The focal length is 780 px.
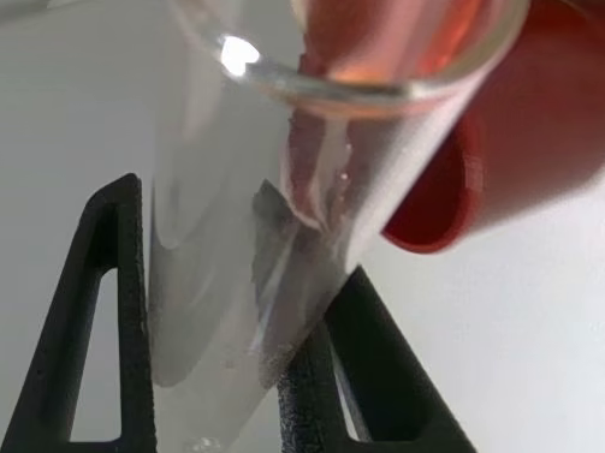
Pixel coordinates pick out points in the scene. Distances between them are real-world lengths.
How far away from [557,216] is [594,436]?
10.4 centimetres

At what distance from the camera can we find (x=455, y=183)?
319mm

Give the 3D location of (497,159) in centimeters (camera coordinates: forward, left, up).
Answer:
(26.4, -5.9, 2.1)

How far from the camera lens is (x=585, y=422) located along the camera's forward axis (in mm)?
386

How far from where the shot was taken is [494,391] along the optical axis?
434mm

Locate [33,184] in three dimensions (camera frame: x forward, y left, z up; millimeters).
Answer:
(416, 151, 24)

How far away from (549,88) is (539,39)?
0.019m

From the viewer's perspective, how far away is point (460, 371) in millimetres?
455

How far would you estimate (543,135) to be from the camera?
0.899 feet

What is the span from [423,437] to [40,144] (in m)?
0.368

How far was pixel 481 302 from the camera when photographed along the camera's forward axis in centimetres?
41.9

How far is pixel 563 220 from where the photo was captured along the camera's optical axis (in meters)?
0.357

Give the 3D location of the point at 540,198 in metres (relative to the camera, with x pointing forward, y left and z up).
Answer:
(0.291, -0.079, 0.010)

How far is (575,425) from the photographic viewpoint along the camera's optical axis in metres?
0.391

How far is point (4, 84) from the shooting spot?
0.388 m
